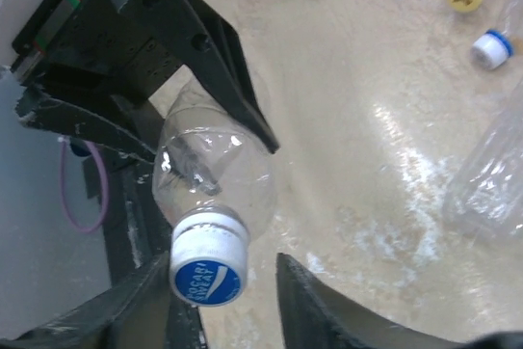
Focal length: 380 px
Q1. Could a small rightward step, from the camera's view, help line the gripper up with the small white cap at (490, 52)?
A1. Yes.

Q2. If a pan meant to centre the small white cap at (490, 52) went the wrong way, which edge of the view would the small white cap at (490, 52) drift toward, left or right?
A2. Right.

